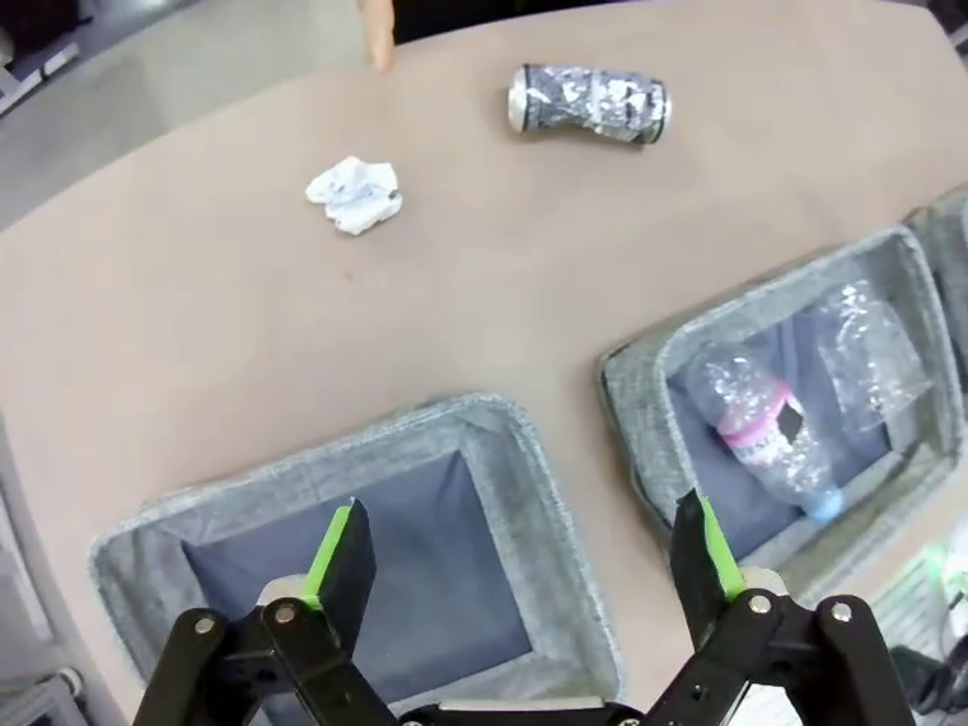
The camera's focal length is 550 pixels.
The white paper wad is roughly 0.056 meters across.
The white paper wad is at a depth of 0.357 meters.
